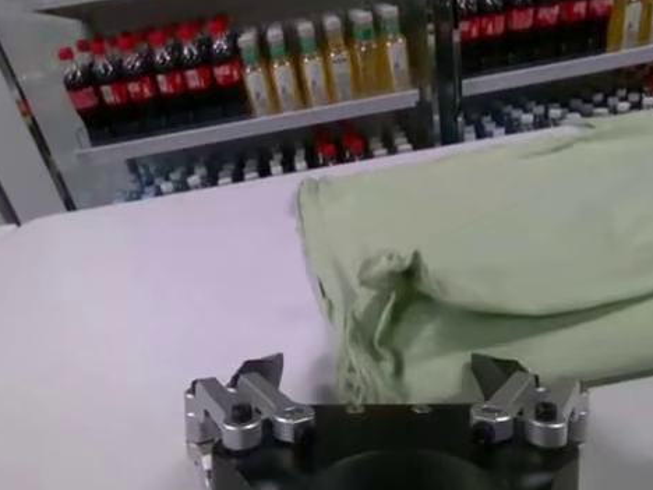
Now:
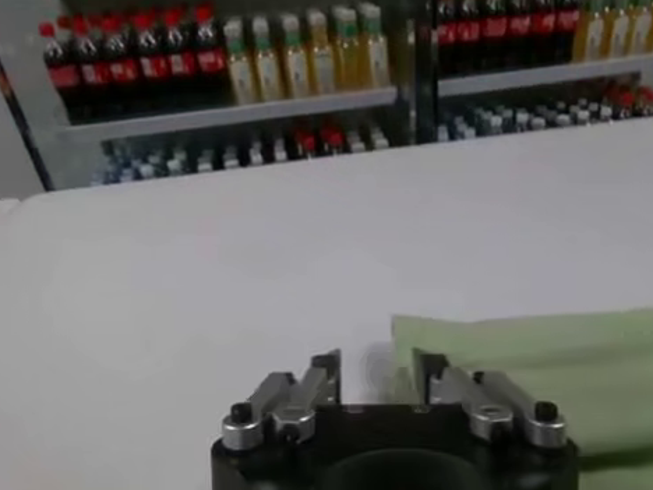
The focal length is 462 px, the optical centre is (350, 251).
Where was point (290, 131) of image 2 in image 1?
[311, 140]
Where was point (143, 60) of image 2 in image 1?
[159, 77]
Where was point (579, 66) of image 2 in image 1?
[616, 54]
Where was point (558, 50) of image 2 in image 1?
[592, 39]
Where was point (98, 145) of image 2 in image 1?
[123, 165]
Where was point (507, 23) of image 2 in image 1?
[533, 13]
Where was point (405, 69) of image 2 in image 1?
[426, 69]
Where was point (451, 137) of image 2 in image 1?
[479, 137]
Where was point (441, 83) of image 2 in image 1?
[465, 81]
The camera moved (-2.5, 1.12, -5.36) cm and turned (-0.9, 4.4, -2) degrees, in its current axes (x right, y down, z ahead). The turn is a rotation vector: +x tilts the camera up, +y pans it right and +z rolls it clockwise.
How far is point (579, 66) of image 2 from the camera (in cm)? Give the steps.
Match in image 1: (616, 54)
Lens distortion: small
Without the rotation = (616, 54) rotated by (0.9, -4.4, 2) degrees = (579, 62)
Disparity in y = 62 - 66 = -4 px, too small to triangulate
Estimated depth ≈ 131.4 cm
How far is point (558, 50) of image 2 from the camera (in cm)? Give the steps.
Match in image 1: (592, 39)
Lens distortion: small
Without the rotation = (592, 39) rotated by (0.9, -4.4, 2) degrees = (557, 46)
Disparity in y = 46 - 50 = -4 px, too small to triangulate
Estimated depth ≈ 131.0 cm
